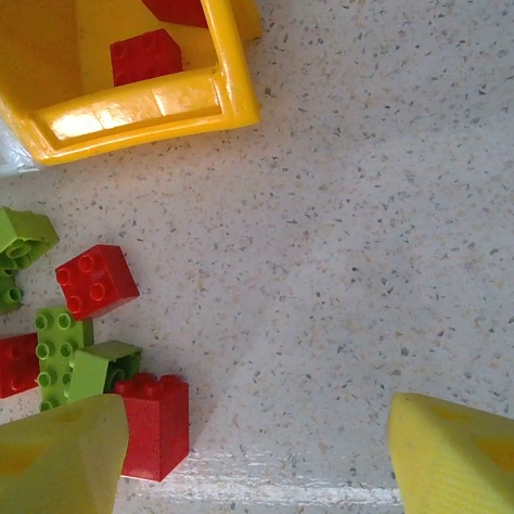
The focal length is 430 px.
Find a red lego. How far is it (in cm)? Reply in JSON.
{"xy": [98, 283], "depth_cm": 21.7}
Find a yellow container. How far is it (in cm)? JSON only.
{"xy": [33, 52], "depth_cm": 20.6}
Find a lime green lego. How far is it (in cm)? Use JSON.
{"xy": [13, 238], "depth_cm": 22.2}
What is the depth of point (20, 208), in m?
0.261
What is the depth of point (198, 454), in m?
0.224
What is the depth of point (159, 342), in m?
0.231
